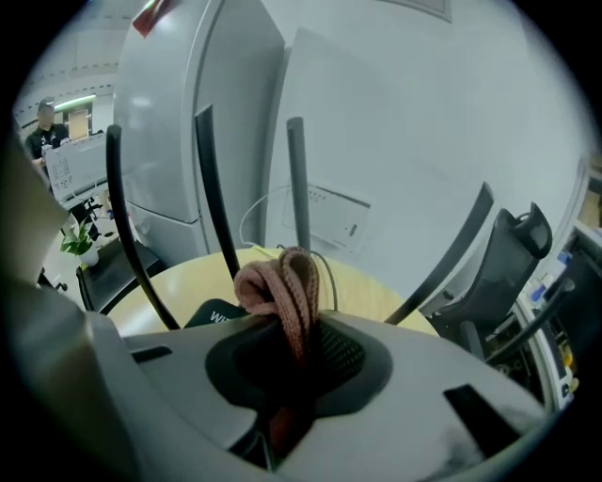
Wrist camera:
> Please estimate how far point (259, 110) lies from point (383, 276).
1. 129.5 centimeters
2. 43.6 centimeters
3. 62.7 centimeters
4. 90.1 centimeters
4.
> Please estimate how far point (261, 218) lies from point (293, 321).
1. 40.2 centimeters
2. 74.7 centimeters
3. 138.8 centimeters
2.
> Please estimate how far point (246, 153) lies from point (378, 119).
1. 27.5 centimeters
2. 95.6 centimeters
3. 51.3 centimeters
3.
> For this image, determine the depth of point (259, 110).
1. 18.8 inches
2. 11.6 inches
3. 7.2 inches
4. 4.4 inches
1.
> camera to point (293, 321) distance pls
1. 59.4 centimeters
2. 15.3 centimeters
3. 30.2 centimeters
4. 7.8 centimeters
4.
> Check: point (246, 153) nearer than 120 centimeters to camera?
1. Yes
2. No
1.
